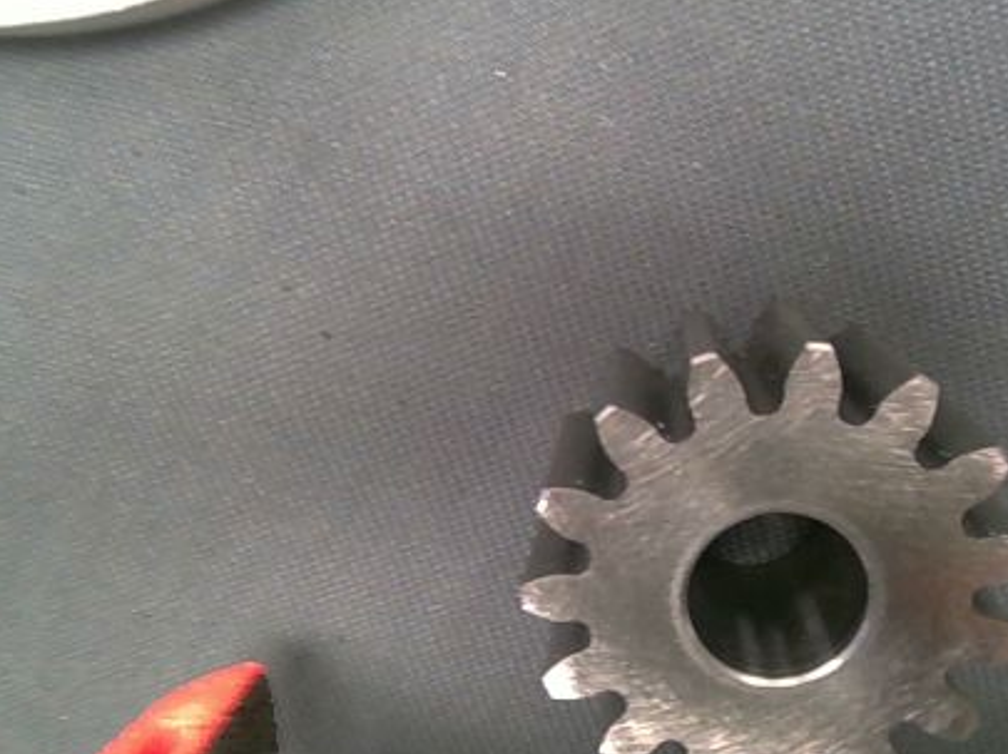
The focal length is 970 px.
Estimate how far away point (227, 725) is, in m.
0.09
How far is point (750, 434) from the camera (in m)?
0.07
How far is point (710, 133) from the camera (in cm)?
9.0
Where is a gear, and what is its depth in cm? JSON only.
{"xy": [775, 591], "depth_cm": 9.3}
